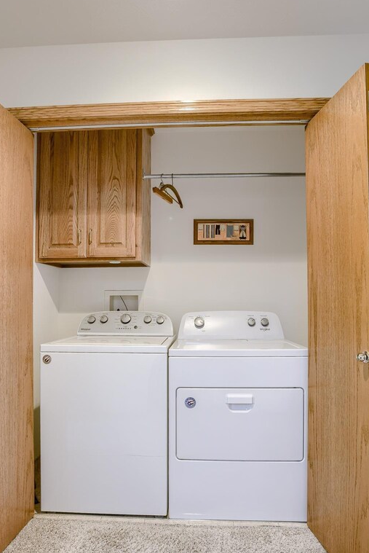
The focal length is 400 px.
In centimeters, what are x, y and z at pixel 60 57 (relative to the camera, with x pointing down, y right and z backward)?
(-112, -64, -206)

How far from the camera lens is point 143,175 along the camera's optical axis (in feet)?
8.67

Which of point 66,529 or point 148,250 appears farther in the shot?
point 148,250

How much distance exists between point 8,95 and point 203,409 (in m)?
1.93

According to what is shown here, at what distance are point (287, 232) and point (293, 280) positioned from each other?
0.35 meters

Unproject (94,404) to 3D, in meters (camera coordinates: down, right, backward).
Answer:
(0.69, -0.49, -2.11)

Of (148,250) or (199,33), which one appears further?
(148,250)

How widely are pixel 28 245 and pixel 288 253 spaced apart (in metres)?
1.80

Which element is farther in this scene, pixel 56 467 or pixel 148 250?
pixel 148 250

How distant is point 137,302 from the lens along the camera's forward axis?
296cm

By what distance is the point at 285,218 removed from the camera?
2.95 m

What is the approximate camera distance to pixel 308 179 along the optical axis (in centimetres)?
206

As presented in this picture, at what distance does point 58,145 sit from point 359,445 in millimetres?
2406

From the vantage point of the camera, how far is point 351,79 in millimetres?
1644

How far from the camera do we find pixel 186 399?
209 cm

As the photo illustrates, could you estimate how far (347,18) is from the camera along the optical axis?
1924mm

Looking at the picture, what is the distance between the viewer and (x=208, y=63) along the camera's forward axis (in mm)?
2025

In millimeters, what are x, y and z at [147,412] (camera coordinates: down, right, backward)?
(728, -200, -2093)

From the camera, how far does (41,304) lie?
2.63 metres

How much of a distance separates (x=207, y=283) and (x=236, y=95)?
1.35 metres

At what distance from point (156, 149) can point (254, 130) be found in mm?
731
